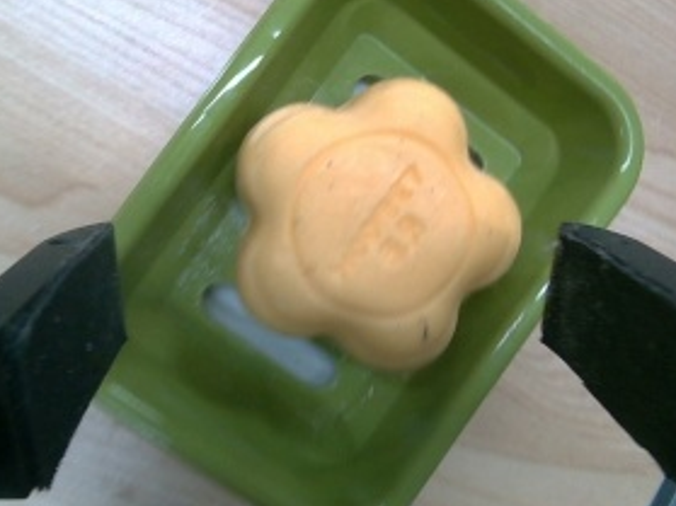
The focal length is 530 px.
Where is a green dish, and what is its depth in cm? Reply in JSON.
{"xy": [386, 10], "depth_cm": 13.6}
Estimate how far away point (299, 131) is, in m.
0.110
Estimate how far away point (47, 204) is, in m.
0.144
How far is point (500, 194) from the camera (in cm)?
11.5
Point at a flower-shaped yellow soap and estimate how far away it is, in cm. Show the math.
Pixel: (381, 233)
Edge pixels: (379, 83), (379, 366)
Size in pixels = 366 - 83 = 283 px
True size: about 6.2 cm
Distance = focal length * true size / size in pixels = 530 * 6.2 / 283 = 11.6 cm
